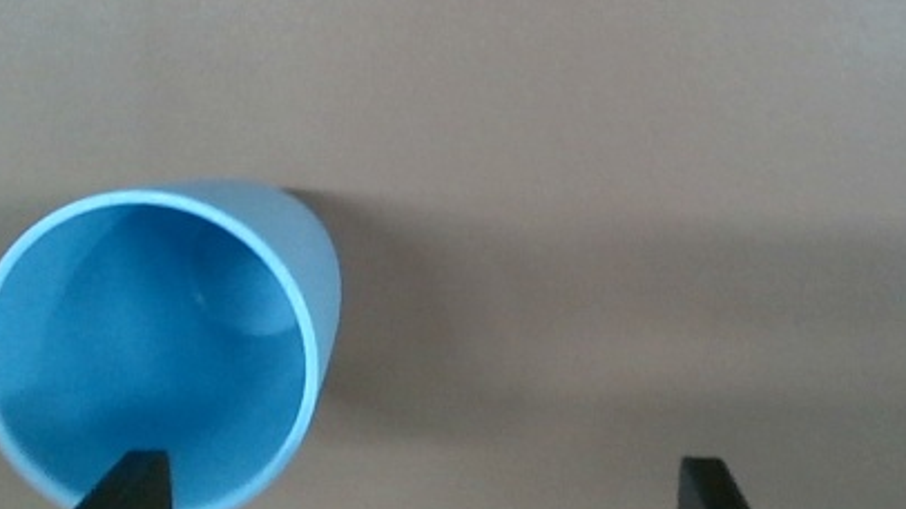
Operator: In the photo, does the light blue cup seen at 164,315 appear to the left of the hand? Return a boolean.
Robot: true
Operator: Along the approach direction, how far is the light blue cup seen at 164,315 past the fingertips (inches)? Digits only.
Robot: 4.3
